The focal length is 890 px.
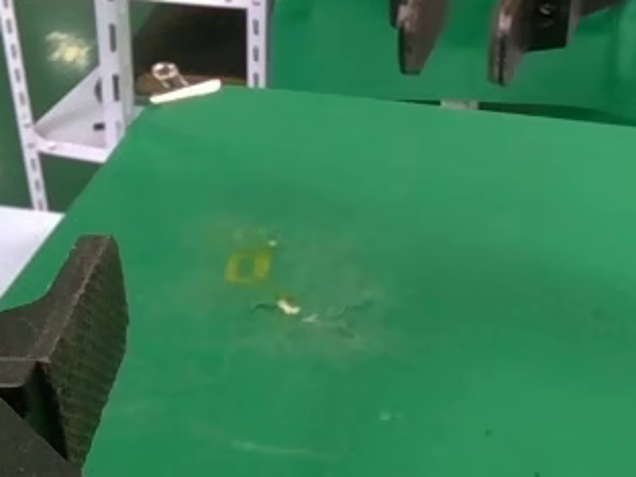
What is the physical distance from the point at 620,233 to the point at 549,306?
4.51 inches

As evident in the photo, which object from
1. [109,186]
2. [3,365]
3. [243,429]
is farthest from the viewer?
[109,186]

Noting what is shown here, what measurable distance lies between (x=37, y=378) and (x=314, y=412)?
0.41m

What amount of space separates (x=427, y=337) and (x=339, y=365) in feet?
0.21

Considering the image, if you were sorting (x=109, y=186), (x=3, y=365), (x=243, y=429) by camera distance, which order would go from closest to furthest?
(x=3, y=365)
(x=243, y=429)
(x=109, y=186)

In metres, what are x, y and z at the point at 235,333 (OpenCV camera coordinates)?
(-0.052, 0.060, 0.566)

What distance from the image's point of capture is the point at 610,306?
601 millimetres

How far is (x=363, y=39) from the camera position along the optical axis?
3.935ft

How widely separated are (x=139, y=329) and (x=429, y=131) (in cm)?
33.8

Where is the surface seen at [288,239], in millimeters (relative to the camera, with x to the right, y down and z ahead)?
(-21, 0, 647)

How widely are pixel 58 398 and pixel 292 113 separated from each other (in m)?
0.69

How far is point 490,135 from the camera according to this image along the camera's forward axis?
2.565 ft

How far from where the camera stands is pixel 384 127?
0.79 meters

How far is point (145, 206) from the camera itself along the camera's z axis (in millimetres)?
669

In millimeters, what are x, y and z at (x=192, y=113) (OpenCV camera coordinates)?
(-111, -111, 786)

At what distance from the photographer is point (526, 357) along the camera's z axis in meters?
0.56

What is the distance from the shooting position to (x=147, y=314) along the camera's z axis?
574 millimetres

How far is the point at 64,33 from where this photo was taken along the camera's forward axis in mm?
2632

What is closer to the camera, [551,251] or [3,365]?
[3,365]

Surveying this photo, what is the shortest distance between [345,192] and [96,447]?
294mm

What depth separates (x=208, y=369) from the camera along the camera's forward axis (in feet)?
1.77
